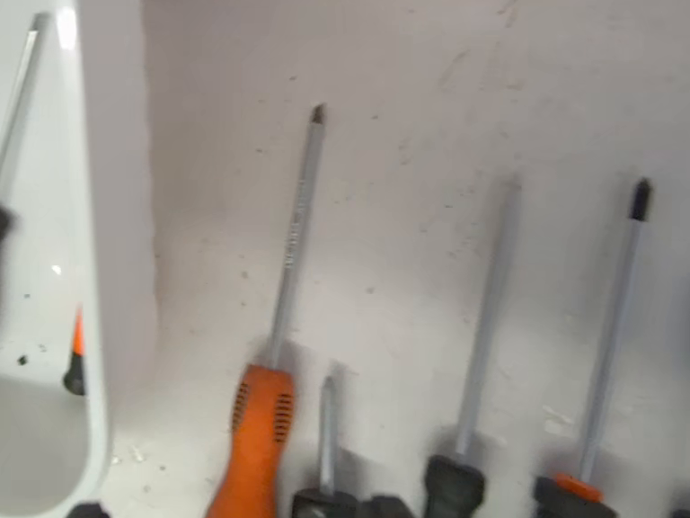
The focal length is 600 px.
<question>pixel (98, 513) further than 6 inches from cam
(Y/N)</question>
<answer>N</answer>
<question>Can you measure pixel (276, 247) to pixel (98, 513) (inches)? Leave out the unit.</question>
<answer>6.4</answer>
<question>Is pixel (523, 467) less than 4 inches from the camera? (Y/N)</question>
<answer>N</answer>
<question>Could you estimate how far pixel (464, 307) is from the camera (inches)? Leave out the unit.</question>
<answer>9.6</answer>
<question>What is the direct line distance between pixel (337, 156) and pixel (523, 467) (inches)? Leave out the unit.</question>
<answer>5.0</answer>
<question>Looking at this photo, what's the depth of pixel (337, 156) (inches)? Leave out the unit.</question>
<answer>9.8</answer>
